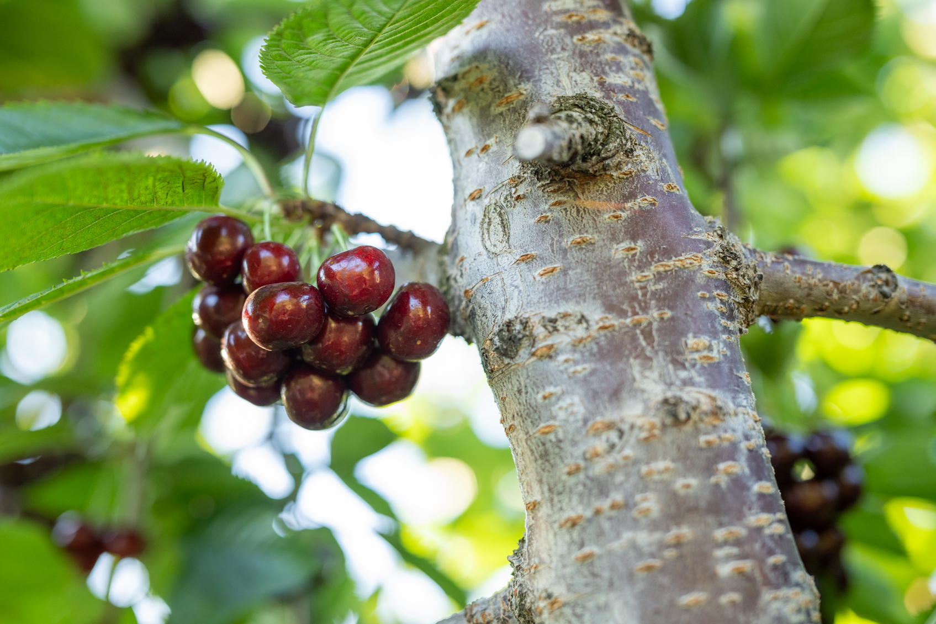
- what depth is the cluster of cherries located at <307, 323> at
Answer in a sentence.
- I'd estimate 25.9 cm.
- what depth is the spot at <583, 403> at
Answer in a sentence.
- I'd estimate 22.5 cm.
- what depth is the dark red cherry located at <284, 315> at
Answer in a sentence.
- I'd estimate 25.5 cm.
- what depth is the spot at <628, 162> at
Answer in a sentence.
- I'd estimate 24.7 cm.
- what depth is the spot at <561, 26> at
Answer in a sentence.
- I'd estimate 26.9 cm.
